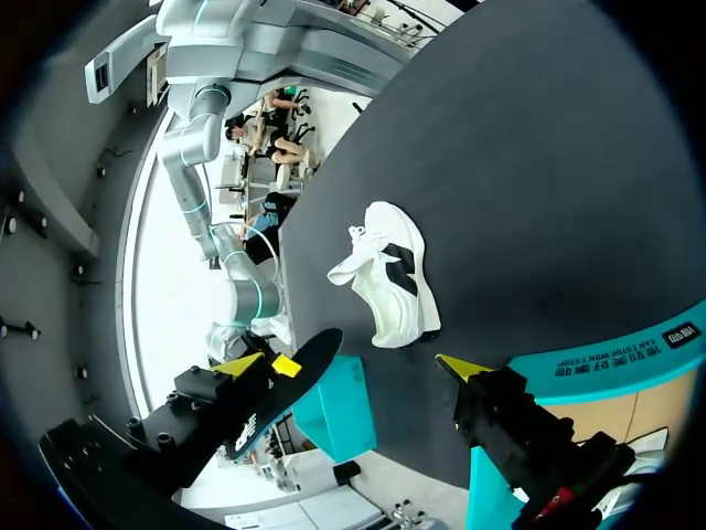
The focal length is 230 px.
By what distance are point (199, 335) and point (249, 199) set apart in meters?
2.007

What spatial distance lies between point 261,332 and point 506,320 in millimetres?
3207

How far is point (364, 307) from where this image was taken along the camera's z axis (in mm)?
596

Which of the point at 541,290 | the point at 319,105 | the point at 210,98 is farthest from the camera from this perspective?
the point at 319,105

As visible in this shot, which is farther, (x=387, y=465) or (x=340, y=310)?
(x=387, y=465)

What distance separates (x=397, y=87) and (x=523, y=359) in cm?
61.4

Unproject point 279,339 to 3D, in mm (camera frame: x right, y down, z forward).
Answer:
(-1007, 972, 3094)

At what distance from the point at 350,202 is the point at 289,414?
121.87 inches

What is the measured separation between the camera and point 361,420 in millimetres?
553

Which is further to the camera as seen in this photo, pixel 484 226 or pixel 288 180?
pixel 288 180

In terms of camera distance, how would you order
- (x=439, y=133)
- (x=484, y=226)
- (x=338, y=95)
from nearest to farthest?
(x=484, y=226)
(x=439, y=133)
(x=338, y=95)

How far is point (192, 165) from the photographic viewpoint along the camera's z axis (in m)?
0.482

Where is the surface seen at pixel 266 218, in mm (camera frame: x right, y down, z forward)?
(-871, -543, 2257)

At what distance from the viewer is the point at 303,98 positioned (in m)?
3.080

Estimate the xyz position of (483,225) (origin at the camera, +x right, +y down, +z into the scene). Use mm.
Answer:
(206, -69, 315)

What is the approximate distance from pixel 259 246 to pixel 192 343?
1.739m

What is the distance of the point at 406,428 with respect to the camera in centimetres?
45.7

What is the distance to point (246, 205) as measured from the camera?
2.863 metres

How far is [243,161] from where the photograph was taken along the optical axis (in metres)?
3.198

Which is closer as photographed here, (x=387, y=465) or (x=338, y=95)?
(x=387, y=465)

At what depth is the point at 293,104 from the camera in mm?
2969

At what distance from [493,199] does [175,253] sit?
11.759ft

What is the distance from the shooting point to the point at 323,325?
80.6cm
